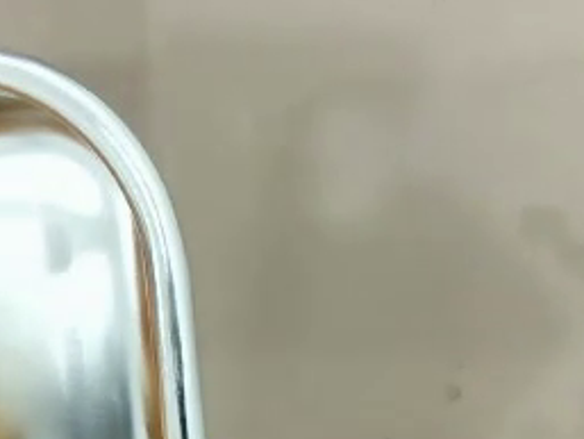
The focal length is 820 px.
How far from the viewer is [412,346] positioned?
0.254m

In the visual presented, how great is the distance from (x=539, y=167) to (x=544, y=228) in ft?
0.063

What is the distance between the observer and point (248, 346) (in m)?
0.253

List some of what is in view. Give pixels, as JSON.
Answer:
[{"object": "filled tin", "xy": [146, 214]}]

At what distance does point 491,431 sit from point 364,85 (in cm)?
11.6

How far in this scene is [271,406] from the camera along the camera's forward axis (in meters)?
0.254

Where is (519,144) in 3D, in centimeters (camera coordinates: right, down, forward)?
(7.0, -2.4, 25.1)

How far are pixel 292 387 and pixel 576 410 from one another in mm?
94

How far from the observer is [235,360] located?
0.253m

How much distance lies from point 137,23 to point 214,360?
107mm

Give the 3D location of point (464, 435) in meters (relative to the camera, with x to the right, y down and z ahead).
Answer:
(0.056, 0.068, 0.256)

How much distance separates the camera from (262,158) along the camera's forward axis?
25.0cm

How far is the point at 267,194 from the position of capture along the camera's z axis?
25.1 cm

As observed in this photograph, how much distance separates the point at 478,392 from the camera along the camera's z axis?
0.837 ft

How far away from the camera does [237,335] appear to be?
253 millimetres
